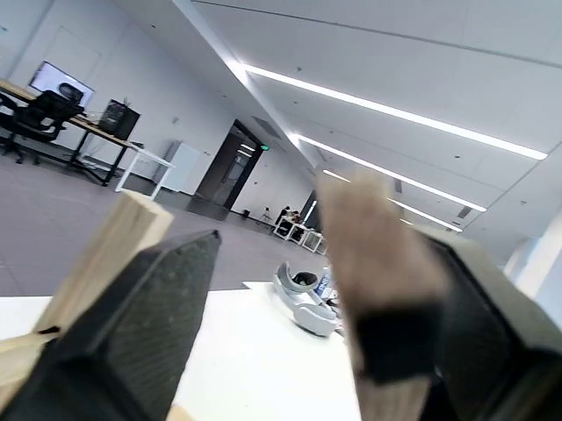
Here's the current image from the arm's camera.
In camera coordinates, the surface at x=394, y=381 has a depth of three inches.
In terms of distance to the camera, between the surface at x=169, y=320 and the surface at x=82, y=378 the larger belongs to the surface at x=169, y=320.
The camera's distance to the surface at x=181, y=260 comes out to three inches.
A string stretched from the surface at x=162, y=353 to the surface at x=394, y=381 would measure two inches.
